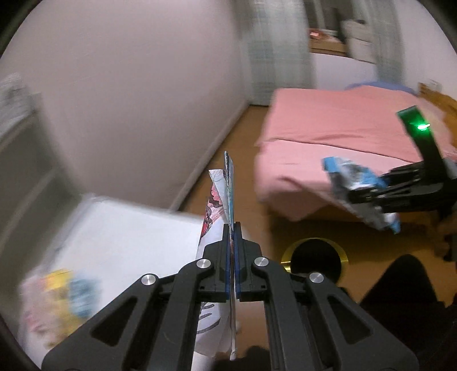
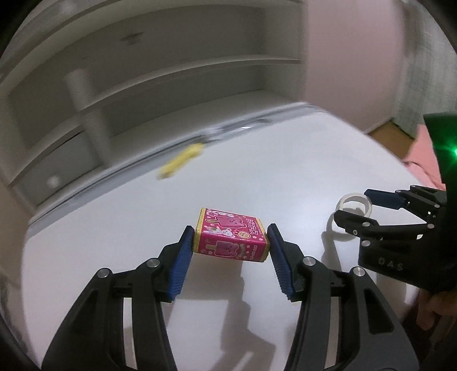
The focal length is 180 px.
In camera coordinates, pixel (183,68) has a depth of 10 inches.
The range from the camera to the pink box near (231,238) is 4 inches.
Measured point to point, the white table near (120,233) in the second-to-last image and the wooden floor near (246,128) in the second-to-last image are 80 inches apart.
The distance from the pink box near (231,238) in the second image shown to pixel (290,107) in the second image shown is 14 inches.
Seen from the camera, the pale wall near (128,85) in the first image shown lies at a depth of 24 inches.
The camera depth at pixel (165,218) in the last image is 7 inches.
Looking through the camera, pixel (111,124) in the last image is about 14 inches away.
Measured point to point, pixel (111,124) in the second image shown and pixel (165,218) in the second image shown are 13 inches apart.
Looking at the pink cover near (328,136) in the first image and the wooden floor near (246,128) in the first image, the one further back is the wooden floor.
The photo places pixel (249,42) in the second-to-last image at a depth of 80 inches.
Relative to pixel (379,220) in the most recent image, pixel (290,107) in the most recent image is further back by 8 inches.
